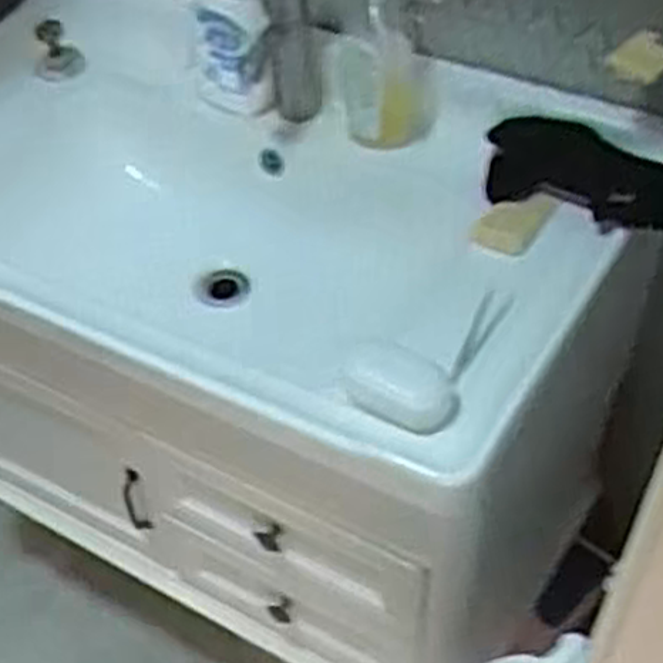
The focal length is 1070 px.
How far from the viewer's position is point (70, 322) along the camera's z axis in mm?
995

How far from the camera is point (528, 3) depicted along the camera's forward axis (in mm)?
1055

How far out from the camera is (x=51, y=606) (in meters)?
1.627

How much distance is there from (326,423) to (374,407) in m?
0.043

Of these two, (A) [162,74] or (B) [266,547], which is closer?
(B) [266,547]

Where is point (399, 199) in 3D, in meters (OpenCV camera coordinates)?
(0.067, -0.132, 1.136)

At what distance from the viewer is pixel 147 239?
4.183 feet

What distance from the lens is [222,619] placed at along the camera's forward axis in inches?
52.13

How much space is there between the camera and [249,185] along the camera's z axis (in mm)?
1225

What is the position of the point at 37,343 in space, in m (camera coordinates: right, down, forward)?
(-0.298, 0.011, 1.069)

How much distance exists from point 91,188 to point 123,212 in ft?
0.160

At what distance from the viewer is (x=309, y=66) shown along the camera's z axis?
3.895ft

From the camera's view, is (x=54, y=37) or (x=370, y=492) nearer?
(x=370, y=492)

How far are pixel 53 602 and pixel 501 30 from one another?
1.083 meters

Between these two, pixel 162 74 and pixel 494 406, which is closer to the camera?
pixel 494 406

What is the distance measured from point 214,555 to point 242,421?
1.114 feet

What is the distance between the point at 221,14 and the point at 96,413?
0.421m

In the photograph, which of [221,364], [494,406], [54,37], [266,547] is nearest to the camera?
[494,406]

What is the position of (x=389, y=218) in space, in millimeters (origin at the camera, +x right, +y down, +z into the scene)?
(57, -114, 1135)

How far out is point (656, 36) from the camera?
99.4 centimetres

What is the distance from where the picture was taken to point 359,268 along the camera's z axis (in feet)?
3.635

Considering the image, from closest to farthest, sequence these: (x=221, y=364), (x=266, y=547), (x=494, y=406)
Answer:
(x=494, y=406) → (x=221, y=364) → (x=266, y=547)

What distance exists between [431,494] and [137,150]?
62.3cm
